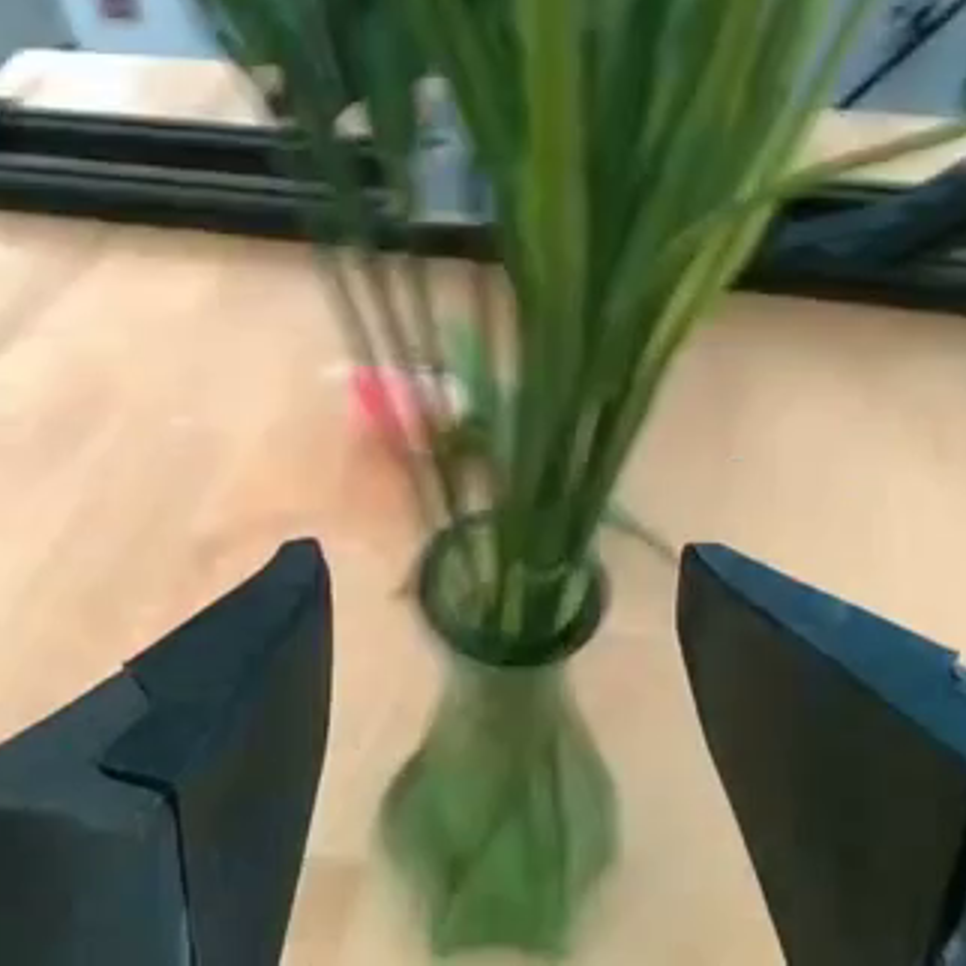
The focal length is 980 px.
To line up with the vase, the gripper must shift right.
Along the tool axis, the vase sits beyond the tool tip by 9.7 cm.
For the jaws to point directly at the vase, the camera frame direction is down.
